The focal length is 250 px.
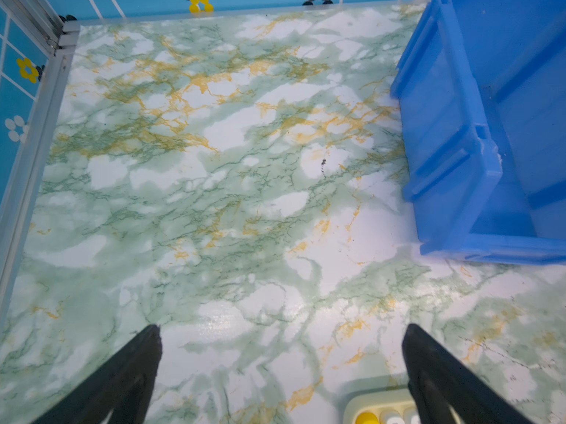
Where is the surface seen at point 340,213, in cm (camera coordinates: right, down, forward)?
(6.3, 0.0, 27.0)

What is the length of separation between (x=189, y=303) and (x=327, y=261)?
14.1cm

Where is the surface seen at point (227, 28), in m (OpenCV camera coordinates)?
(-0.081, -0.252, 0.345)

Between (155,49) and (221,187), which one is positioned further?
(155,49)

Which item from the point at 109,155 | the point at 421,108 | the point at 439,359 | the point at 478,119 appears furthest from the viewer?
the point at 109,155

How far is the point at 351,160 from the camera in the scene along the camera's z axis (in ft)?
0.947

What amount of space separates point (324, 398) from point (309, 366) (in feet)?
0.081

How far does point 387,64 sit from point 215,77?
236 mm

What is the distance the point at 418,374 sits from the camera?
87mm

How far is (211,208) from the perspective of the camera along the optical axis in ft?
0.875

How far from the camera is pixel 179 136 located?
0.290 metres

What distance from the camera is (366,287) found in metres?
0.249

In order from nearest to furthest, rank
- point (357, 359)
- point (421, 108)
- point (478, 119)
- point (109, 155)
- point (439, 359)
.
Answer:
point (439, 359)
point (478, 119)
point (357, 359)
point (421, 108)
point (109, 155)

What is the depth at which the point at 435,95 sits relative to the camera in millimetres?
229

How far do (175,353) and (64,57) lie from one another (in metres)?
0.408

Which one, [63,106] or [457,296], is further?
[63,106]

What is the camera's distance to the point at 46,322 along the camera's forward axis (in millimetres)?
233

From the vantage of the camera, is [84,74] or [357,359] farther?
[84,74]

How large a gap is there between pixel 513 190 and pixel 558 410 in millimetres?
191

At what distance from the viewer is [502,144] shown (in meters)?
0.299

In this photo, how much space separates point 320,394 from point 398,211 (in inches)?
7.12

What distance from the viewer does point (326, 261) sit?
0.255m

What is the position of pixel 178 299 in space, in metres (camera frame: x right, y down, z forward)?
(-0.100, 0.078, 0.241)
